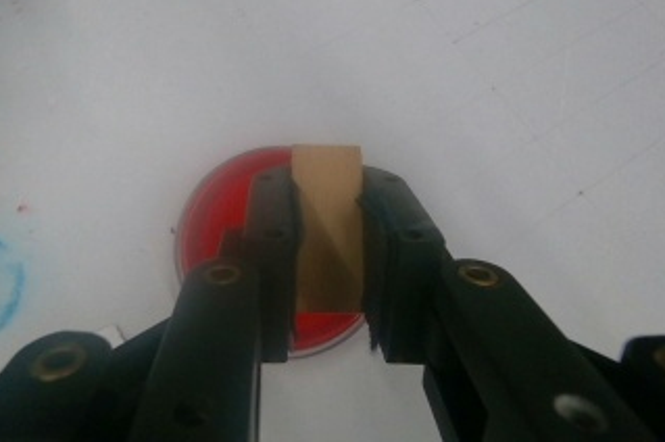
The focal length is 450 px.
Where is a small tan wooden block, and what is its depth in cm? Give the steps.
Position in the image: (326, 165)
Edge pixels: (327, 146), (327, 311)
Apparent size = 311 − 146 = 165 px
True size ≈ 3.4 cm
Depth = focal length × true size / apparent size = 450 × 3.4 / 165 = 9.3 cm
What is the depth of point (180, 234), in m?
0.181
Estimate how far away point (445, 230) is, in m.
0.189
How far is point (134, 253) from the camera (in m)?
0.179
